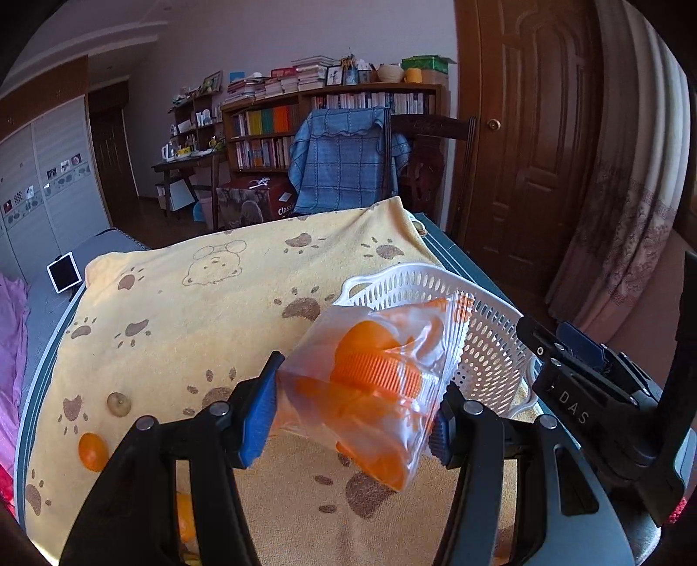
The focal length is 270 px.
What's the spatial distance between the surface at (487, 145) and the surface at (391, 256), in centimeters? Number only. 123
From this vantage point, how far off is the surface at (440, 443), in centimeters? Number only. 7
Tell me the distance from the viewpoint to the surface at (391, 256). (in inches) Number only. 15
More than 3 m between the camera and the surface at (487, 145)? no
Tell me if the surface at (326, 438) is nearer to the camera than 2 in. no
